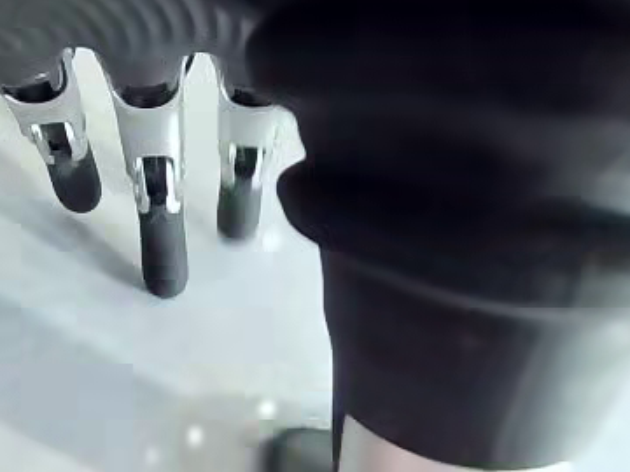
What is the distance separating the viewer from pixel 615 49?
47 millimetres

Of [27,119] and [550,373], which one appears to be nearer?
[550,373]

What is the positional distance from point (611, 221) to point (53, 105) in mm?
118

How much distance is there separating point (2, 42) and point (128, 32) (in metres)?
0.028

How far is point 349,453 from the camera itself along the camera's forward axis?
0.072 meters

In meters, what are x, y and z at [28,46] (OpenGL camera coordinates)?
(-0.051, 0.034, -0.094)

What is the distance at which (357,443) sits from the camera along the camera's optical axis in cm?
7.0

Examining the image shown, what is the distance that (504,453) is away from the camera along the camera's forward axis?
2.42 inches

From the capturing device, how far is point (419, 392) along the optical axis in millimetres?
61

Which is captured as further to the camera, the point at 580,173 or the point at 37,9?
the point at 37,9

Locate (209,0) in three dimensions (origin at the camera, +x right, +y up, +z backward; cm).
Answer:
(-1.4, 3.0, -7.1)

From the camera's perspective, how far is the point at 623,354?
0.059 m

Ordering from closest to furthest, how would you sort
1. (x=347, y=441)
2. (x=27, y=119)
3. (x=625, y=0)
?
1. (x=625, y=0)
2. (x=347, y=441)
3. (x=27, y=119)

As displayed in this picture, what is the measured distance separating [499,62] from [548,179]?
0.037ft

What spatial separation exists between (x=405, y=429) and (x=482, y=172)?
0.106ft

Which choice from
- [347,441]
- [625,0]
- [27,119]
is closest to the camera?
[625,0]

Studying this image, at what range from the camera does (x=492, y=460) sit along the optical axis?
6.2 cm

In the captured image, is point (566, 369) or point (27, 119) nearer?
point (566, 369)

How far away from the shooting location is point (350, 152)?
0.059 meters

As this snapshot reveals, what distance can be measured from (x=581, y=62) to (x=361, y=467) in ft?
0.174

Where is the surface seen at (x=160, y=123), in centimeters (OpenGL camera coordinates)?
(-3.7, 2.7, -12.8)

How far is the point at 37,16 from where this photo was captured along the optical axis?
8.5 cm
